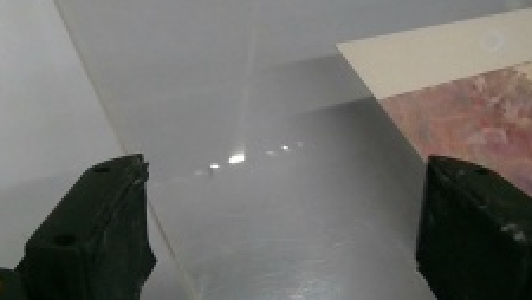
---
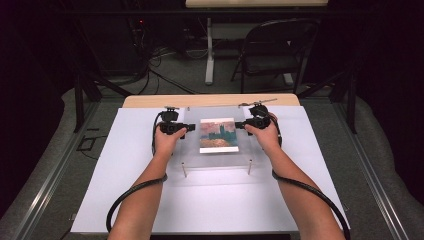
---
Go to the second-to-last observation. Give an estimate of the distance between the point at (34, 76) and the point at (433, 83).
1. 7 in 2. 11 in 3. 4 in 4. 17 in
3
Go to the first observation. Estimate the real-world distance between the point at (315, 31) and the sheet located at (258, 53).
1 in
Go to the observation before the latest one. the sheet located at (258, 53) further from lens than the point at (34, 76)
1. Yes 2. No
1
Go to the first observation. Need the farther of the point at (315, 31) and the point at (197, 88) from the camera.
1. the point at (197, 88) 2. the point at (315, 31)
2
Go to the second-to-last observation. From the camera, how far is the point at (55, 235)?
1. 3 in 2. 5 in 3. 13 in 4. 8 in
1
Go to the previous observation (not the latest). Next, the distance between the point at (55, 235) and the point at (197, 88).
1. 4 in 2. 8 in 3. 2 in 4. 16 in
1
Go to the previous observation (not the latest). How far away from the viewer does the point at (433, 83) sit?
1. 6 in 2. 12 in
1
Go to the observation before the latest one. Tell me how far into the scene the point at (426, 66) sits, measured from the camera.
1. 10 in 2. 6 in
2
